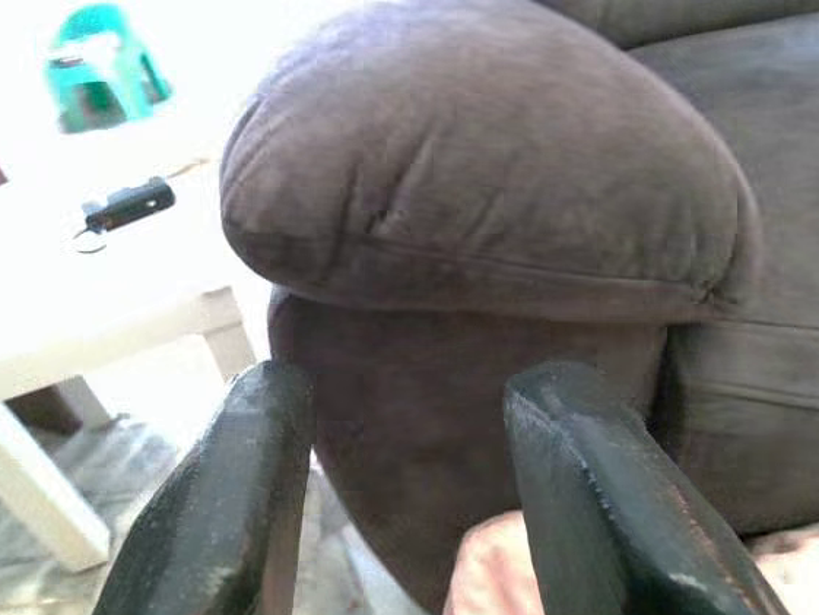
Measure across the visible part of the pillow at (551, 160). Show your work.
Real size ≈ 22.0 cm
Endpoints: (229, 140), (741, 173)
Size in pixels = √((741 - 229)² + (173 - 140)²) = 513 px
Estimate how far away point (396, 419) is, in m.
0.34
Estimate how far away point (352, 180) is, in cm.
22.1
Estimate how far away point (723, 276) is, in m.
0.25
